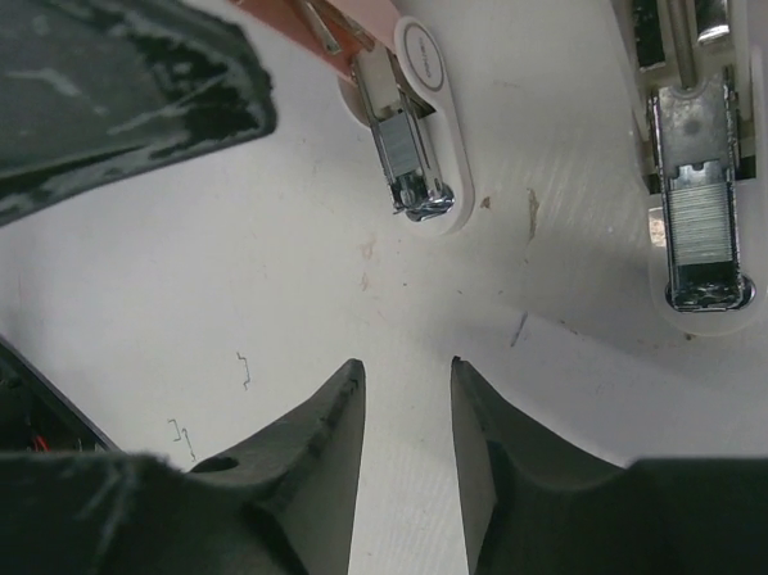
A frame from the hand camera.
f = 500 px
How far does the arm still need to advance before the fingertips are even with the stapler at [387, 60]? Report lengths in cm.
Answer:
about 7.5 centimetres
